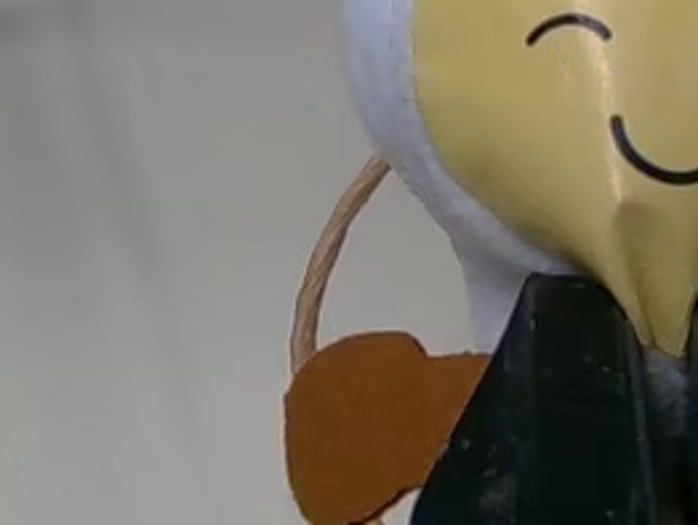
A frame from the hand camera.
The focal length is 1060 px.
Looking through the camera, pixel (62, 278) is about 299 mm away.
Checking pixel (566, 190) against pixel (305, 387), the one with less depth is pixel (566, 190).
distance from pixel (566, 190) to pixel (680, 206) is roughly 9 mm
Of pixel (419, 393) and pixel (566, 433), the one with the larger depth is pixel (419, 393).
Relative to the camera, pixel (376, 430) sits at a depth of 100 mm.
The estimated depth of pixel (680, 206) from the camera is 75 mm.
